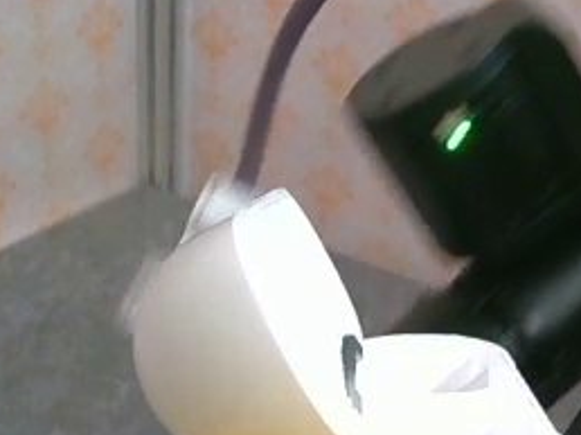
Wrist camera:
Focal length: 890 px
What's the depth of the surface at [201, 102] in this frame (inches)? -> 37.6 inches
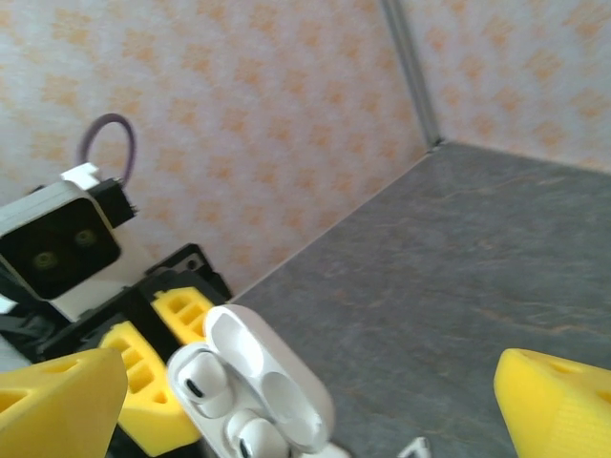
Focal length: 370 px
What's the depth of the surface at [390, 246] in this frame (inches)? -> 26.3 inches
